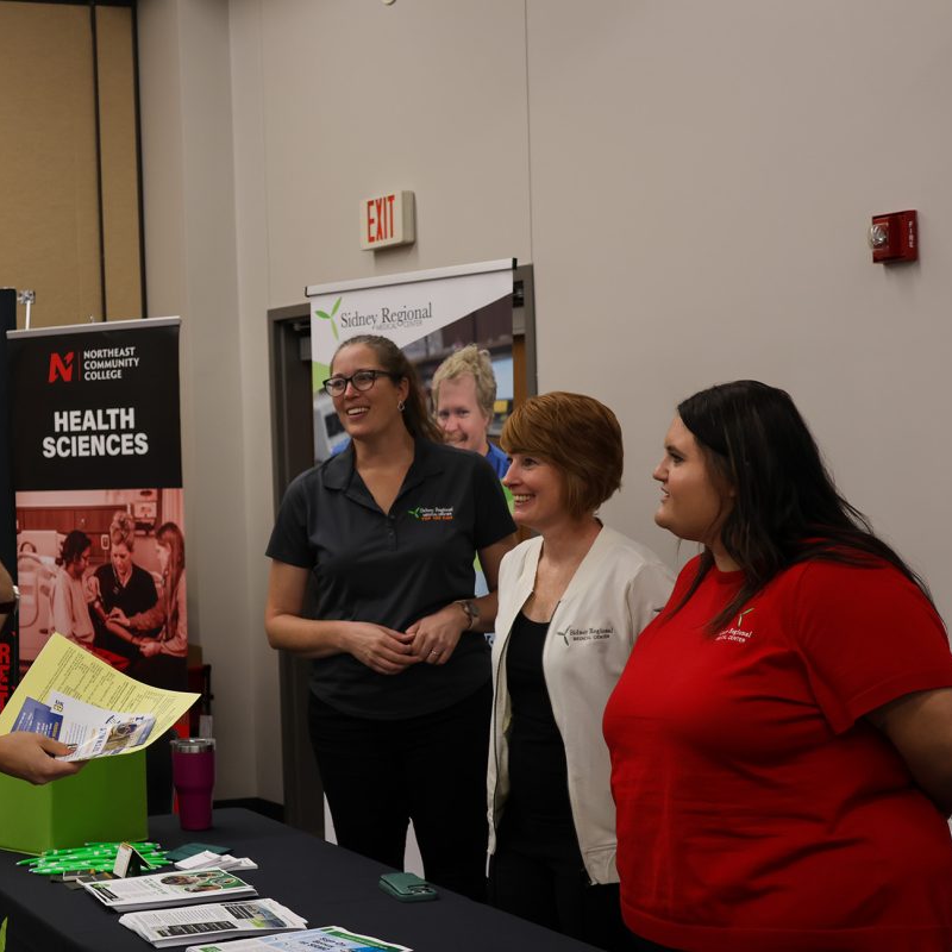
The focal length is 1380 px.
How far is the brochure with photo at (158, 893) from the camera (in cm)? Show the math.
Edges: (95, 897), (245, 881)
Real size ≈ 24.0 cm
Size in pixels = √((245 − 95)² + (897 − 881)²) = 151 px
Depth = focal length × real size / size in pixels = 1380 × 24.0 / 151 = 219.3 cm
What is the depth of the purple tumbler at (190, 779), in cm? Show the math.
Edges: (192, 737), (194, 831)
Real size ≈ 17.8 cm
Size in pixels = √((194 − 192)² + (831 − 737)²) = 94 px
Depth = focal length × real size / size in pixels = 1380 × 17.8 / 94 = 261.3 cm
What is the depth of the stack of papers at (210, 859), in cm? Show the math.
Edges: (173, 864), (257, 864)
Real size ≈ 14.3 cm
Size in pixels = 257 − 173 = 84 px
Depth = focal length × real size / size in pixels = 1380 × 14.3 / 84 = 234.9 cm
